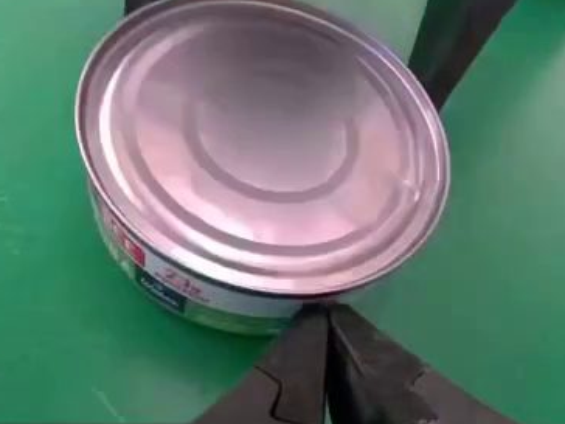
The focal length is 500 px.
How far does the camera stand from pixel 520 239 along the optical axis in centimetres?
15.9

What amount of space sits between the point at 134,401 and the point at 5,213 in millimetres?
57

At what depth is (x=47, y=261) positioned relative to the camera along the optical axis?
12.0cm

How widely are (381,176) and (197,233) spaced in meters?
0.04

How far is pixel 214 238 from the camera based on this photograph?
0.308 feet

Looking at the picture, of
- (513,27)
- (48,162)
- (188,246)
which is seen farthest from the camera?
(513,27)

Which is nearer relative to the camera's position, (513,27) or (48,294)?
(48,294)

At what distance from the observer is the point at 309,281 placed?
9.4 centimetres

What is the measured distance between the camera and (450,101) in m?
0.18

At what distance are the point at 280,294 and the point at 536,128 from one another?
0.14m

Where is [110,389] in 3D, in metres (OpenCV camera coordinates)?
(-0.038, 0.039, 0.109)

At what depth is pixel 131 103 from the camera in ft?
0.34

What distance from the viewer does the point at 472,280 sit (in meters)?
0.15

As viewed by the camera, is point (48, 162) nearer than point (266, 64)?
No

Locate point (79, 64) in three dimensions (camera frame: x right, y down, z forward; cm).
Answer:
(-6.2, -4.5, 15.5)

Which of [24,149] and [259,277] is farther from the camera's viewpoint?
[24,149]

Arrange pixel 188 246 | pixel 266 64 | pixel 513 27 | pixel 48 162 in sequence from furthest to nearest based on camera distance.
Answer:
1. pixel 513 27
2. pixel 48 162
3. pixel 266 64
4. pixel 188 246

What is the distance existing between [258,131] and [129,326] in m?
0.06

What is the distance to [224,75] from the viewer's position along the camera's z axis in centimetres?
11.0

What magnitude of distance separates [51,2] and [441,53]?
124 millimetres

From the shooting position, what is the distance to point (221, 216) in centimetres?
9.6

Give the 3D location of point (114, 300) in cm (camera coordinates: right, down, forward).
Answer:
(-4.0, 2.1, 11.9)

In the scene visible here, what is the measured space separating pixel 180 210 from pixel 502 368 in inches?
3.79
